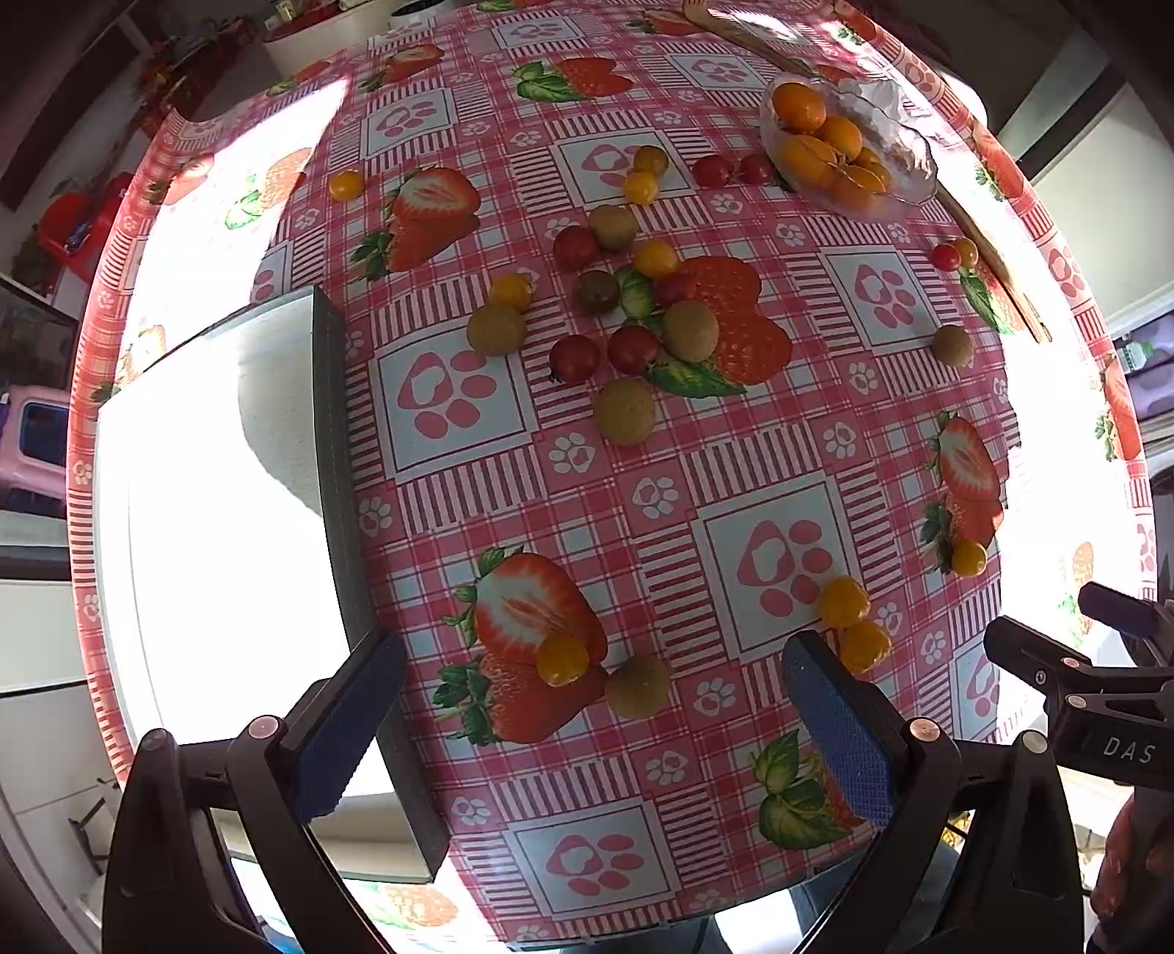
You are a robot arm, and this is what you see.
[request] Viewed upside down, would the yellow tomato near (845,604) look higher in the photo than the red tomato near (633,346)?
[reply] Yes
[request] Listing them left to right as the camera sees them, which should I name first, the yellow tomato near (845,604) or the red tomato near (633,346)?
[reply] The red tomato
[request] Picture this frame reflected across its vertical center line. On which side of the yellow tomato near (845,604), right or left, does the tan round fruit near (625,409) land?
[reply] Right
